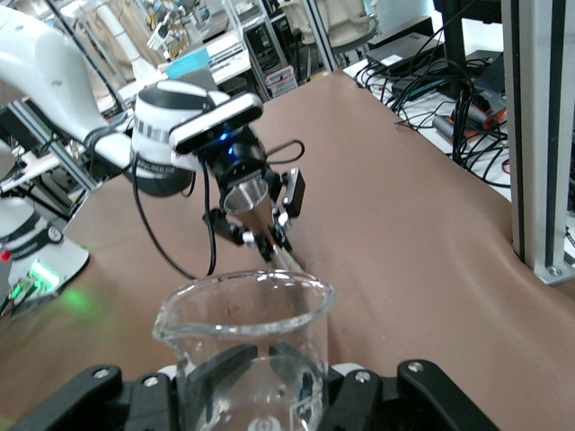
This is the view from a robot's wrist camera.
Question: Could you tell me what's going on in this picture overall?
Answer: A white robot arm reaches over a brown-covered table, with its gripper tilting a small metallic cup toward a clear beaker. The beaker is held between black gripper fingers at the bottom of the view. Behind them is a cluttered workspace with tangled black cables, a chair and metal framing.

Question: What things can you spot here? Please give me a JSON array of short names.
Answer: ["robot arm", "metallic cup", "clear beaker", "black gripper fingers", "brown table covering", "black cables", "metal post", "chair"]

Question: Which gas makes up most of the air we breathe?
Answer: Nitrogen

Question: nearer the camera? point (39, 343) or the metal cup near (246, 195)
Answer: The metal cup near (246, 195).

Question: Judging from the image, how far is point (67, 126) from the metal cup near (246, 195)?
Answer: Around 0.303 m.

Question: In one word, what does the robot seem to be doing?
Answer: Pouring

